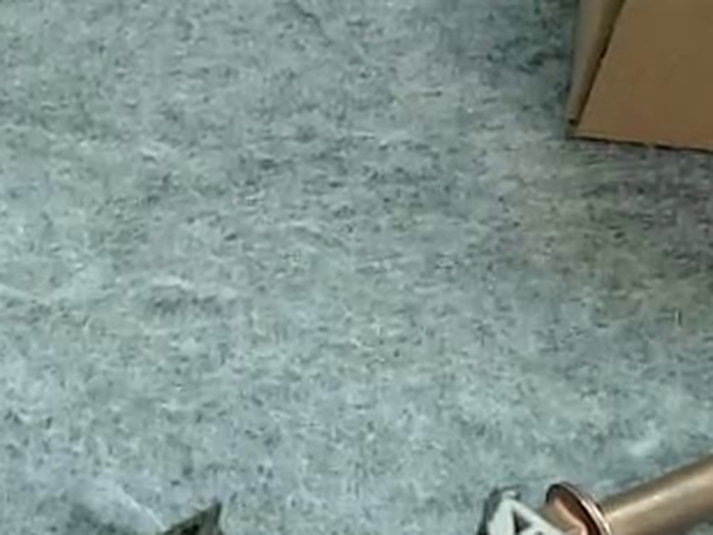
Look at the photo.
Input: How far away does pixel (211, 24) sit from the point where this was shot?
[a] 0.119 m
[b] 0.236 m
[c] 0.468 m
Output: b
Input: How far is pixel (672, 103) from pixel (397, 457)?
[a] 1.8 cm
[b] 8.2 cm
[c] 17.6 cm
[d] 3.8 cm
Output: b
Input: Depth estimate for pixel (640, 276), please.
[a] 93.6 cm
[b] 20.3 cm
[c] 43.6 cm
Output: b
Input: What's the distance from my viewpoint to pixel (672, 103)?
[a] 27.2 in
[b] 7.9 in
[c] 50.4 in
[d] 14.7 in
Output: b
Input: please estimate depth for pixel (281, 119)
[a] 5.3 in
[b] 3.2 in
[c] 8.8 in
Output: c
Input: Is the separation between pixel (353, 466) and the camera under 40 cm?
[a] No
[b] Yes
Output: b
